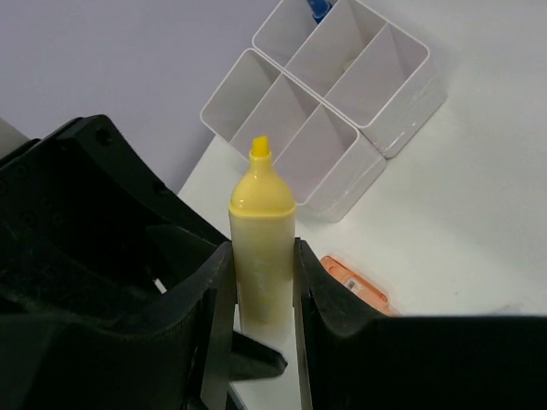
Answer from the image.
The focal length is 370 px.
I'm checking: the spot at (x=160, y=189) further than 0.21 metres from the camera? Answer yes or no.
no
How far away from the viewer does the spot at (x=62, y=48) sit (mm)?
462 millimetres
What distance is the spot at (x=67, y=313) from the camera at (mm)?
121 millimetres
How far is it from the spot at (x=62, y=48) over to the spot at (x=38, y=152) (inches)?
15.8 inches
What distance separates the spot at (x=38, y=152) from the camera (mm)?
145 millimetres
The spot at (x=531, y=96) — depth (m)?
0.321 metres
